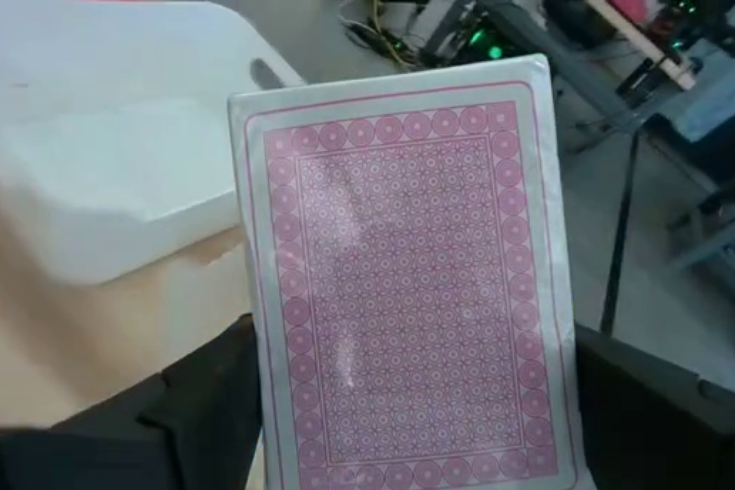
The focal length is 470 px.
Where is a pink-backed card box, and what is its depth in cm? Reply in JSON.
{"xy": [405, 271], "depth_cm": 9.3}
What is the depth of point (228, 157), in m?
0.372
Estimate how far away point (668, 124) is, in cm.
458.9
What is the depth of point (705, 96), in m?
4.344
